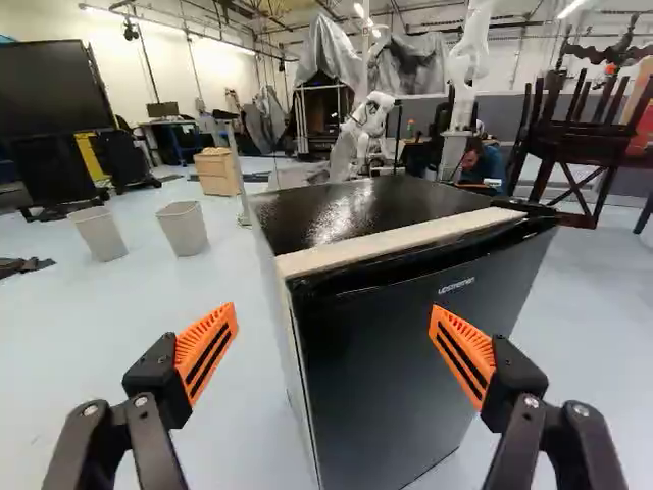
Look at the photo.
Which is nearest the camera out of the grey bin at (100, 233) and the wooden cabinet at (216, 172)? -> the grey bin
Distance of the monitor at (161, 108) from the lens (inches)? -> approximately 203.4 in
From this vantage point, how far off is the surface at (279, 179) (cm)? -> approximately 404.5 cm
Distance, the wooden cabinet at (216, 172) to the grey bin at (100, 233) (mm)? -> approximately 1694 mm
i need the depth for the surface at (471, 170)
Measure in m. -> approximately 1.932 m
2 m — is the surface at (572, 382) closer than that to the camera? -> yes
